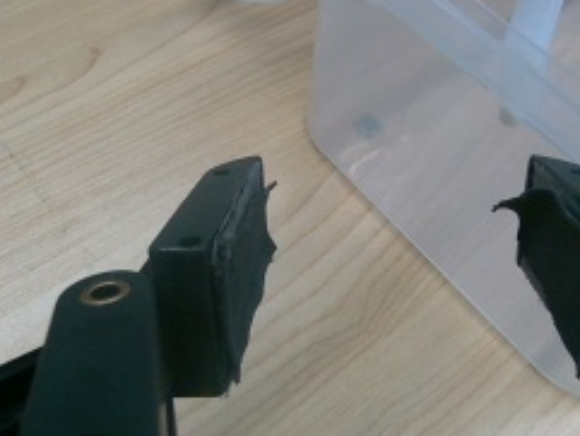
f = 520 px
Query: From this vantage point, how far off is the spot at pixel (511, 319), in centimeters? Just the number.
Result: 18.0
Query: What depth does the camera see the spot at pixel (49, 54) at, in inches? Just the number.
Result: 9.6
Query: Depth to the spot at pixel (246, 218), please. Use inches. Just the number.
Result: 3.6
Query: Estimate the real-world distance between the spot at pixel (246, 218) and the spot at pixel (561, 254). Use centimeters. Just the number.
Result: 5.6
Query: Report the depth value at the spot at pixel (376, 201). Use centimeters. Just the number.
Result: 20.8
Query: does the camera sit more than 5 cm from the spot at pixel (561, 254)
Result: yes
